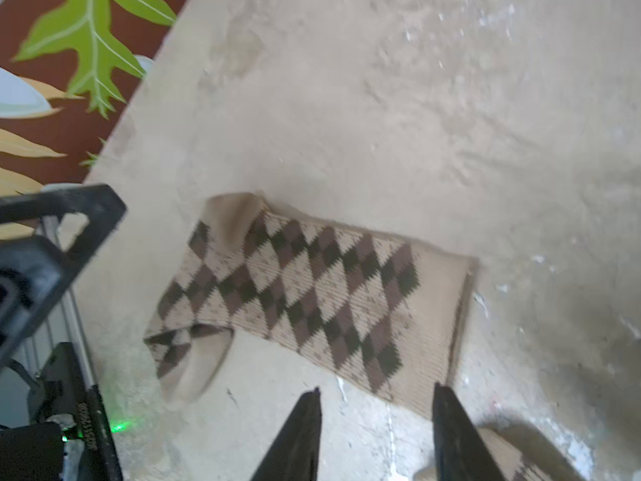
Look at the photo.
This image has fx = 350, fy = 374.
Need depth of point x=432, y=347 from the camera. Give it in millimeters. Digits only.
171
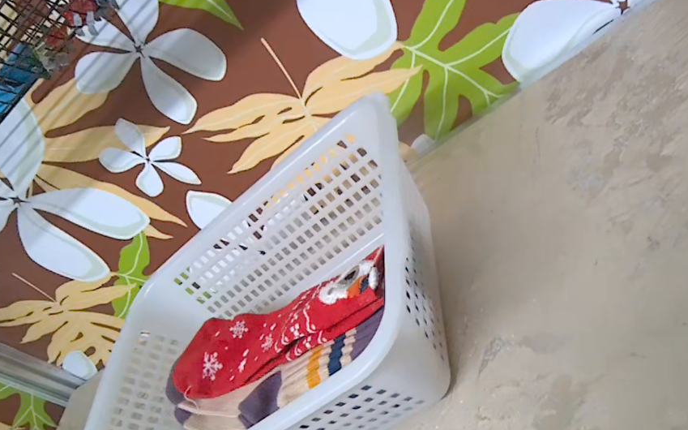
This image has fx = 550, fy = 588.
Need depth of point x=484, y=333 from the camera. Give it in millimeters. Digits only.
373
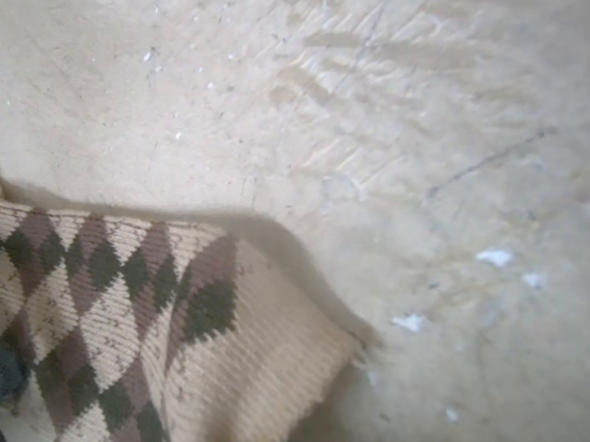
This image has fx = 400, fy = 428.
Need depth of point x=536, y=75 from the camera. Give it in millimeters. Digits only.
96
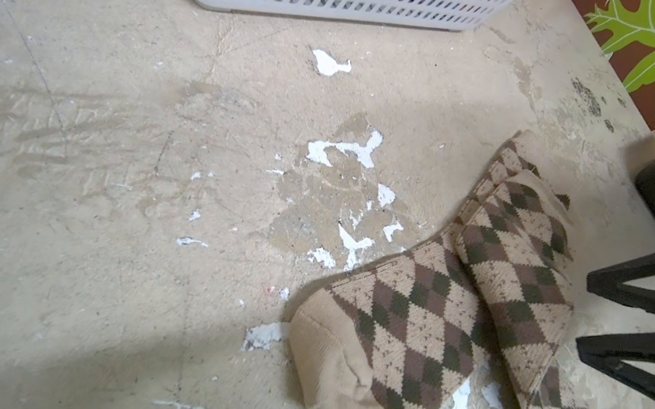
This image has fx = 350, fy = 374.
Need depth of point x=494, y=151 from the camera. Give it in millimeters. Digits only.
302
